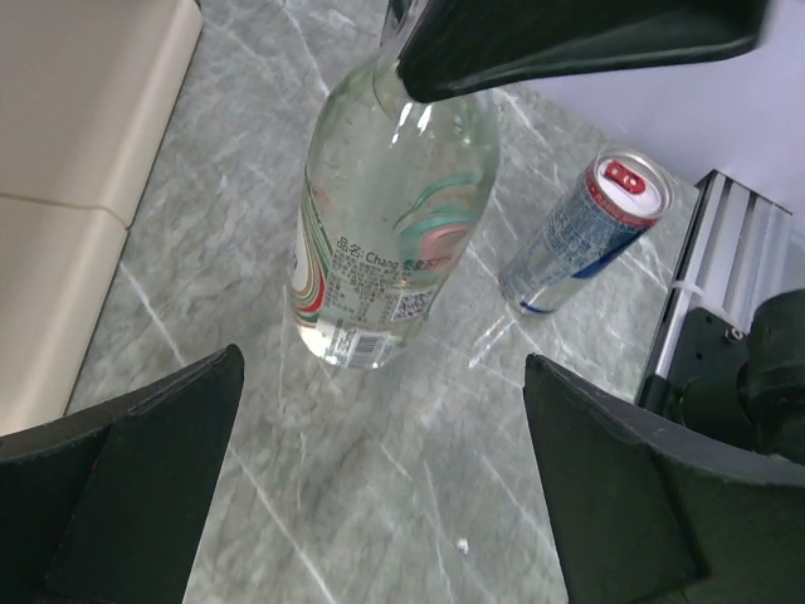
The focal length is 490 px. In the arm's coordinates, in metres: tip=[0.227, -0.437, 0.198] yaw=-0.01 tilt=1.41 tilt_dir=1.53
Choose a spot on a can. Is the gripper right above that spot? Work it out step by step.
Can: at (619, 198)
Going straight down, the gripper lands at: (325, 476)
Offset right in the picture ≈ 0.139 m
Offset up in the picture ≈ 0.131 m
Picture right, in the arm's axes = (cos(yaw), sin(yaw)) = (cos(-0.01), sin(-0.01)) = (1.000, -0.010)
Picture up, in the arm's axes = (-sin(yaw), cos(yaw)) = (0.010, 1.000)
Move = offset right × picture right + offset up × picture up = 0.139 × (1.000, -0.010) + 0.131 × (0.010, 1.000) = (0.140, 0.130) m
New position = tip + move = (0.227, -0.437) + (0.140, 0.130) = (0.367, -0.307) m
Length of the move = √(0.140² + 0.130²) = 0.191 m
Lined up (within 0.02 m)? 0.191 ≥ 0.02, so no
